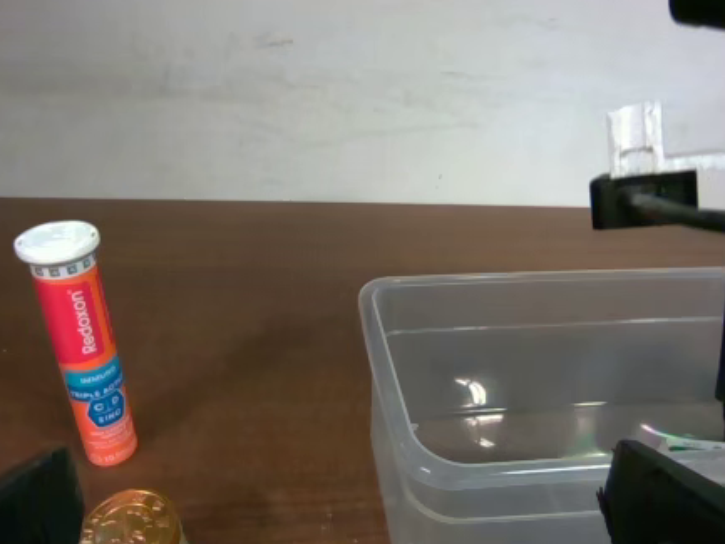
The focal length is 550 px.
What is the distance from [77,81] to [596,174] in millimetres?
577

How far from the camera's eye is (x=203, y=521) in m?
0.270

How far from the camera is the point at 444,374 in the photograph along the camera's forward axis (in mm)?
340

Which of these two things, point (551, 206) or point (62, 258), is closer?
point (62, 258)

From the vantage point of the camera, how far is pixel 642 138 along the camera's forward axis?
22.7 cm

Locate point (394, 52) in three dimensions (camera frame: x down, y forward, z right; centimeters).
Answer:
(-22.4, 55.9, 3.2)

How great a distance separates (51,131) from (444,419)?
0.509m

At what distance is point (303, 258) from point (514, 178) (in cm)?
27.8

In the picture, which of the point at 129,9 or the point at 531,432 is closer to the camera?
the point at 531,432

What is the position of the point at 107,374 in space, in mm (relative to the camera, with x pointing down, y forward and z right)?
(52, 271, -130)

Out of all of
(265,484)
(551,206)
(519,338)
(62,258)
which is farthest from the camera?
(551,206)

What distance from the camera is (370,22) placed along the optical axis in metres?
0.544

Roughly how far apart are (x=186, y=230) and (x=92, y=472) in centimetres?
30.5

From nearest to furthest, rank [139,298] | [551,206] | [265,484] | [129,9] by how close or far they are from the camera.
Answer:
[265,484], [139,298], [129,9], [551,206]

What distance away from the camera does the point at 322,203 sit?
24.64 inches

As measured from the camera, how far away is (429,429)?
0.335 meters

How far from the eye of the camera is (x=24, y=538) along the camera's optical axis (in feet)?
0.254

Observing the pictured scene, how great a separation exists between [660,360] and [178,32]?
1.674 ft

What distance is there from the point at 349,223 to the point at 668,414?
0.345 metres

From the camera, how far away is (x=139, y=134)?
0.580 m

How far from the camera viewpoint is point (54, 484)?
0.086 metres

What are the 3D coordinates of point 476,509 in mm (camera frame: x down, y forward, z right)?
(97, 221, 46)

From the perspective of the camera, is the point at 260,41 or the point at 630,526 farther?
the point at 260,41
